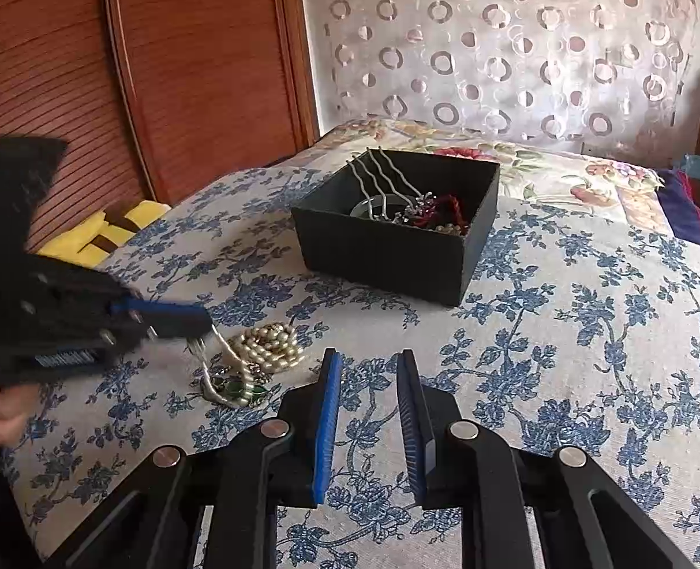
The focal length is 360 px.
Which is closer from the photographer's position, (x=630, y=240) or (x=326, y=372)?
(x=326, y=372)

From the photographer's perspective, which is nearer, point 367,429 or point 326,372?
point 326,372

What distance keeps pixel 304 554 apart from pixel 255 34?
137.7cm

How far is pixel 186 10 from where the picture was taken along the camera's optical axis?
2.403 ft

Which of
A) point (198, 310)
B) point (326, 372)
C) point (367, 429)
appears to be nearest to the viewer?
point (326, 372)

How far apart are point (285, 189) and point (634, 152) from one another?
82.02 inches

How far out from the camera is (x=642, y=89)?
1.203 metres

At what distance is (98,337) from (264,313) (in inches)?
5.24

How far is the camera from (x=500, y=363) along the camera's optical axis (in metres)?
0.191

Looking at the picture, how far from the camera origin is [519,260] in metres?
0.259

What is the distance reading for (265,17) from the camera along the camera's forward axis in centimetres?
101.1

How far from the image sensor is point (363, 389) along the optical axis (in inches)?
7.60

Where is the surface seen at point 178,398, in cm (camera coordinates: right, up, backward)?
(-11.1, -7.3, -20.1)

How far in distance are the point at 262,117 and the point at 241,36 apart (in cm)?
32.7

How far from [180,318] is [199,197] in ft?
1.049

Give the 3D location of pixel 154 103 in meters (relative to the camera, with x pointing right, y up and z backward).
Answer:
(-0.546, 0.491, -0.779)

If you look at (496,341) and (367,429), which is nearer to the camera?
(367,429)

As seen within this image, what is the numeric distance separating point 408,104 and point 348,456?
222.4 cm

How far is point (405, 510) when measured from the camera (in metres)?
0.137

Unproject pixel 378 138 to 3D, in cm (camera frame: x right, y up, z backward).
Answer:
(10.7, 57.0, -131.1)

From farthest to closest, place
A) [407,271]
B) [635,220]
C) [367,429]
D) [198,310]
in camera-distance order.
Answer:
[635,220]
[407,271]
[198,310]
[367,429]

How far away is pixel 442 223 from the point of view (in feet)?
0.893

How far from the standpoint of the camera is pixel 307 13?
6.022 ft
